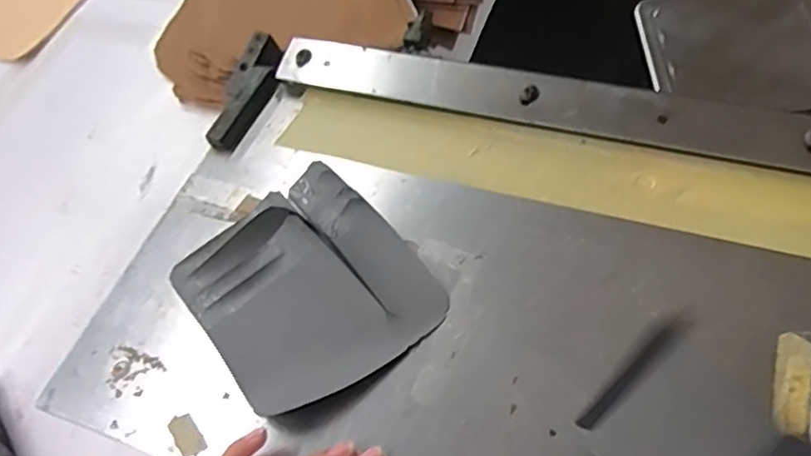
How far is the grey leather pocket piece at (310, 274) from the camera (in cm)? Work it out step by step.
Edge pixels: (222, 360), (399, 234)
True span ≈ 13.7 cm
Apparent span = √((399 - 222)² + (360 - 234)²) = 217 px
Focal length ≈ 640 px
Distance = focal length × true span / apparent span = 640 × 13.7 / 217 = 40.4 cm
